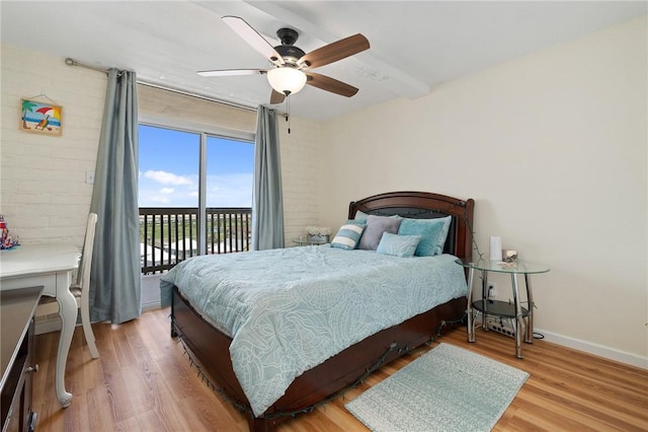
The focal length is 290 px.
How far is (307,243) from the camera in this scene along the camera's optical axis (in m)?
4.27

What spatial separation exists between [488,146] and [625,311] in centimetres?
165

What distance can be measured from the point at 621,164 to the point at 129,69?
4363 mm

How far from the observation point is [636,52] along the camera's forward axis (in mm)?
2072

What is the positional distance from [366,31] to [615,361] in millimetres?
3094

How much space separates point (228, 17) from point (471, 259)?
2.82 meters

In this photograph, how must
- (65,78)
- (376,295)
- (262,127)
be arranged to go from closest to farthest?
(376,295) < (65,78) < (262,127)

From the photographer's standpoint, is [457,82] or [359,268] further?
[457,82]

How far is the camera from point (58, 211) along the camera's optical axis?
2.68 m

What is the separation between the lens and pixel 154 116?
324 cm

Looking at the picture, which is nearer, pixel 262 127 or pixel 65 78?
pixel 65 78

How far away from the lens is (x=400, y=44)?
241cm

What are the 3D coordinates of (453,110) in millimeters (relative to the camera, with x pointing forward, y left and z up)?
(3066, -1368, 1121)

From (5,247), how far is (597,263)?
460cm

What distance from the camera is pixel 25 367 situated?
1.14m

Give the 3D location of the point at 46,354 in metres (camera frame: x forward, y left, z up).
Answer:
(2.22, 2.13, -1.06)

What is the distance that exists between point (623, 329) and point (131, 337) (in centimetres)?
394

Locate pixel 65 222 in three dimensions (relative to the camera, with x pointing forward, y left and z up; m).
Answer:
(2.71, 2.42, -0.06)

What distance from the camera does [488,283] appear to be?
2832 mm

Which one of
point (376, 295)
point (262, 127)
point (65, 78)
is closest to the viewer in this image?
point (376, 295)

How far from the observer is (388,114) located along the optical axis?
12.2 feet

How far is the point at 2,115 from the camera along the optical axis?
2.46 m
